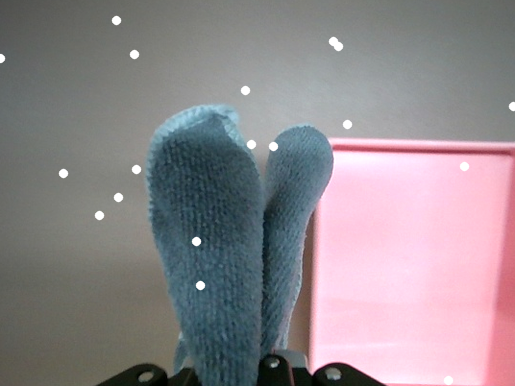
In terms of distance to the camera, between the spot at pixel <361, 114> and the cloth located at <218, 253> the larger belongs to the spot at pixel <361, 114>.
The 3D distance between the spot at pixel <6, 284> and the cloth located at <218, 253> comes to 497mm.
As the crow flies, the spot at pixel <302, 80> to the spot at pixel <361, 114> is 78mm.
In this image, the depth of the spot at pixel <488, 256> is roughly 432mm.
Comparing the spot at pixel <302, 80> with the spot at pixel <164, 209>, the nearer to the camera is the spot at pixel <164, 209>.
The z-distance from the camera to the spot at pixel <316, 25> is 409mm.
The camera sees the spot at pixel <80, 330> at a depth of 487mm.
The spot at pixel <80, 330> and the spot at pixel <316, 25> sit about 474mm from each other.
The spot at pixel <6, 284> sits 485mm from the camera.
